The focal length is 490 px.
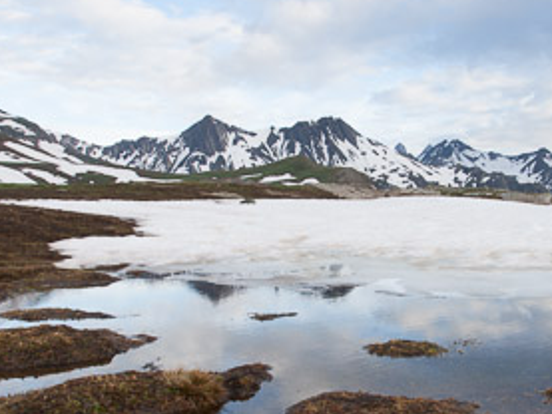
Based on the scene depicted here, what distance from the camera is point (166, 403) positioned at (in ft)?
47.9

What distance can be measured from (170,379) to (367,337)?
8.30 m

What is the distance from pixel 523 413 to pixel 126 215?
7147 cm

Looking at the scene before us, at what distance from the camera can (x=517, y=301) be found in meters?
23.9

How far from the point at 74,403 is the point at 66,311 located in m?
13.7

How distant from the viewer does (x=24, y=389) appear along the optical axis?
17131 mm

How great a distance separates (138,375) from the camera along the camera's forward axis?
53.1ft

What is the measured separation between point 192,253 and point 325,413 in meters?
38.1

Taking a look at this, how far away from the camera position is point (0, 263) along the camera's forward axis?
41709 mm

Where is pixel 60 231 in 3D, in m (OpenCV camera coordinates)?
(-22.32, 3.63, 60.72)

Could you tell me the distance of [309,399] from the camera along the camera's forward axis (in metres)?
14.1

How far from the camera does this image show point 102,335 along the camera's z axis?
21949mm

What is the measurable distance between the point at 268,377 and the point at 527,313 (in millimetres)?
13345

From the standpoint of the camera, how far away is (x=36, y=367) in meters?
19.2

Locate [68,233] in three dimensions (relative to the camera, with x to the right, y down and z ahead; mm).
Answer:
(-21290, 3803, 59966)

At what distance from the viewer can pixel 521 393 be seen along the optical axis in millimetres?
12912

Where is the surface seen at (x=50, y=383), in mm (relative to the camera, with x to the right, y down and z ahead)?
(-7017, 5960, 17388)
